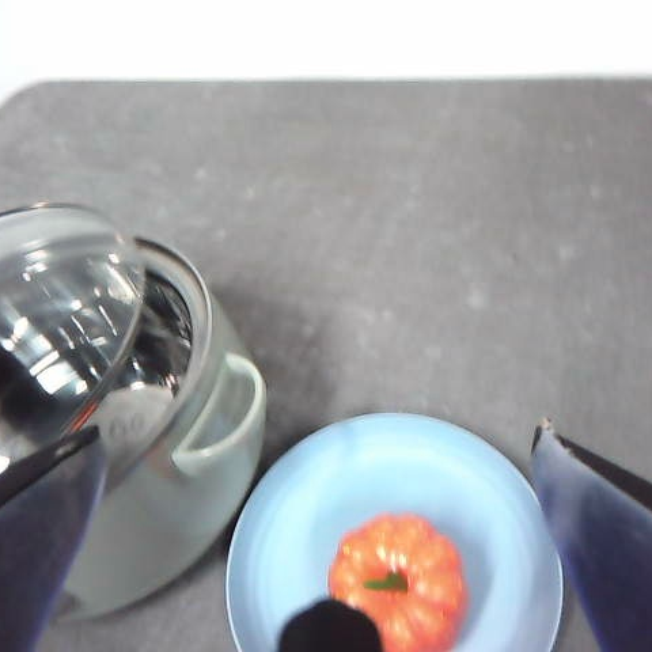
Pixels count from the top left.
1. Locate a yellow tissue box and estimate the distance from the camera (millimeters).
No yellow tissue box visible
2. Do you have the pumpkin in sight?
Yes
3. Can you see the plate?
Yes
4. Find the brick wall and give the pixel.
No brick wall visible
